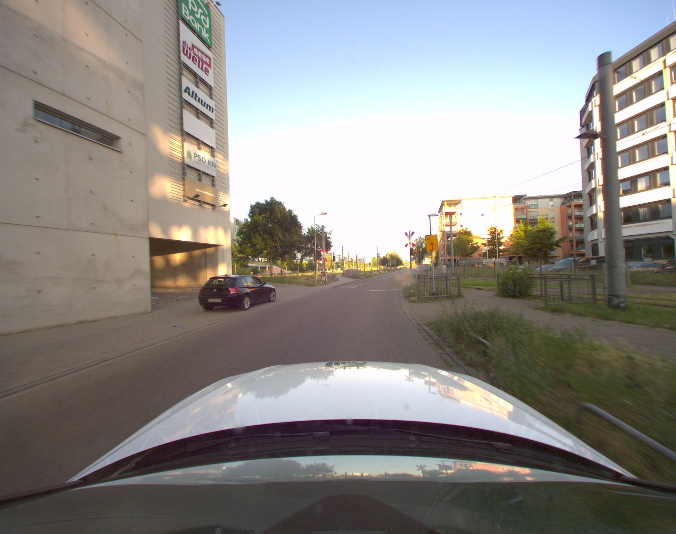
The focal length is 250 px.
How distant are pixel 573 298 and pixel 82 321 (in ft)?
55.1

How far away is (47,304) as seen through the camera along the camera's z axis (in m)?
7.09

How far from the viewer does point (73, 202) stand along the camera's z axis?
7.68 m

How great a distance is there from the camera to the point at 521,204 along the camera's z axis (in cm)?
5972

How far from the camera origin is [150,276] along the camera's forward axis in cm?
983

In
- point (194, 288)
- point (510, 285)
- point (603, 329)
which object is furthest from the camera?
point (194, 288)

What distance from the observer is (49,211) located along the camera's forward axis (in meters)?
7.20

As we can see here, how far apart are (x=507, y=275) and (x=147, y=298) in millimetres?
14491

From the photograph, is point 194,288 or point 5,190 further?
point 194,288

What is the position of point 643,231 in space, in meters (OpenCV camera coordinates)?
(31.60, -3.48, 26.59)

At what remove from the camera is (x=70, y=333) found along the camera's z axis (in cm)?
666

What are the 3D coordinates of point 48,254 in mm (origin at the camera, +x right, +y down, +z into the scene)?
(-8306, -303, 7148)

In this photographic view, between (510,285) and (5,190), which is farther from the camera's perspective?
(510,285)

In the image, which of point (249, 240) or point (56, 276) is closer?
point (56, 276)

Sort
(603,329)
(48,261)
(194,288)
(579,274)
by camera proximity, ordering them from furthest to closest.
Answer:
(194,288) → (579,274) → (48,261) → (603,329)

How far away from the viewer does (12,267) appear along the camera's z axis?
6531mm

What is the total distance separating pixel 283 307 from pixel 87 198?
747cm

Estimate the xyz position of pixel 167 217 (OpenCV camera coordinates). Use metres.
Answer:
(-11.81, -3.19, 17.04)

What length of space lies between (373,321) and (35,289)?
9.35 meters

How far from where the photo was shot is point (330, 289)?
22.0 m

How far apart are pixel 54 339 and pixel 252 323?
14.7ft

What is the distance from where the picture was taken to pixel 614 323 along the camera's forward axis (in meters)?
5.71

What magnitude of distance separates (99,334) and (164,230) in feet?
41.0
